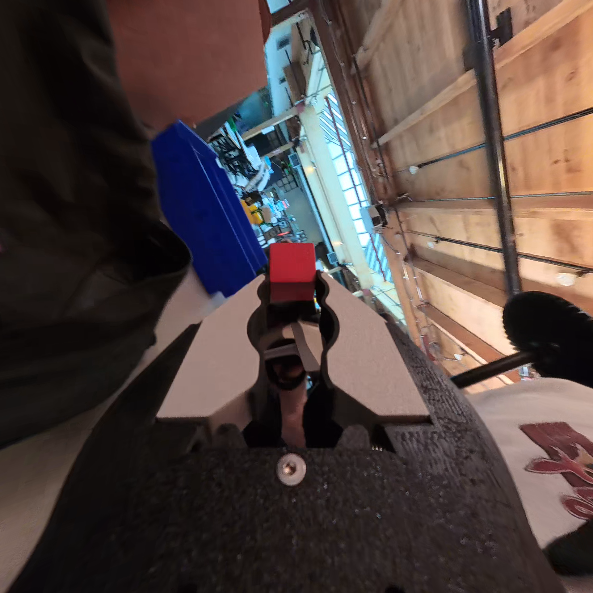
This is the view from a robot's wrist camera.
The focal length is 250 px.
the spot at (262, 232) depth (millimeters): 3852
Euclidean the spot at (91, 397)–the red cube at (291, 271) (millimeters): 141
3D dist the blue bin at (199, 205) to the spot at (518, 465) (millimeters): 516
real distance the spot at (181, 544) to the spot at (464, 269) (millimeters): 4791
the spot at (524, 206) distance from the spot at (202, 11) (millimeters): 2991
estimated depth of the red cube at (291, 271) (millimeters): 132
